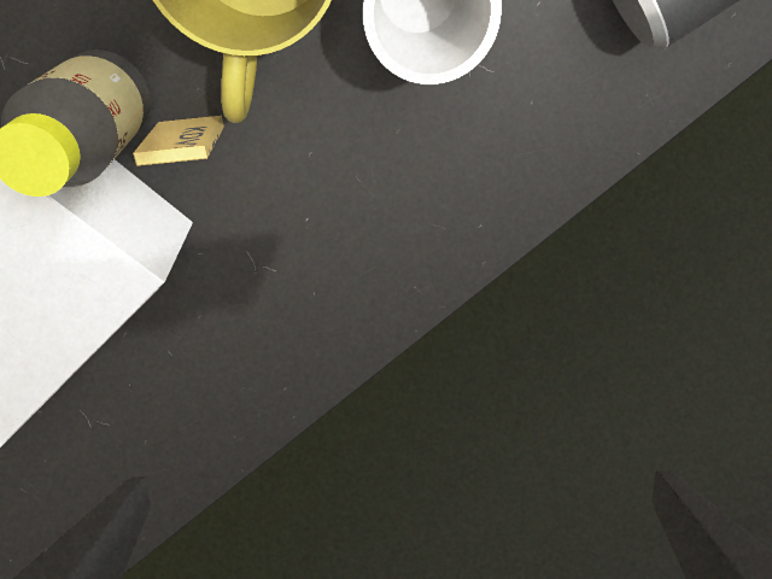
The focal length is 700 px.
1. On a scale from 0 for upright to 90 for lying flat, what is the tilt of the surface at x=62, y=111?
27 degrees
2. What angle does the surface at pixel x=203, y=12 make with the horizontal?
88 degrees
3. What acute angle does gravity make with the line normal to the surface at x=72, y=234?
0 degrees
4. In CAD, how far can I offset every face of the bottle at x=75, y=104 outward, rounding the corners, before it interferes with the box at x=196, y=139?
0.2 inches
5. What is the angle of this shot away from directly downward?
30 degrees
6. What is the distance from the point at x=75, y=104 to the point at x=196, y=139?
2.3 inches
